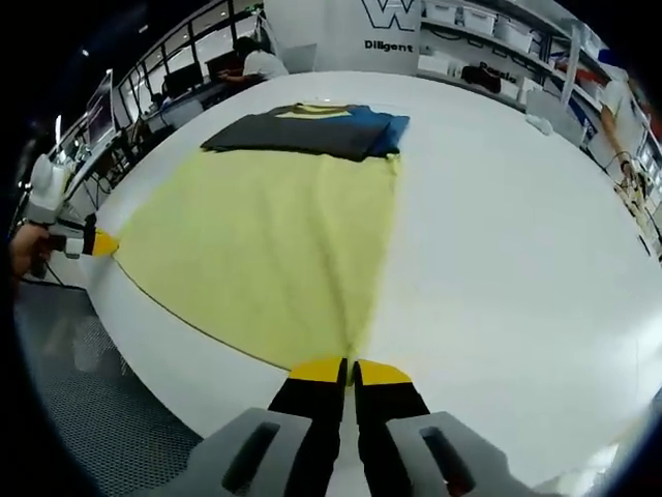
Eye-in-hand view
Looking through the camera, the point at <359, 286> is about 14.6 cm away.
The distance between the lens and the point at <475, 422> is 8.8 cm.
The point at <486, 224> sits 17.6 cm from the camera.
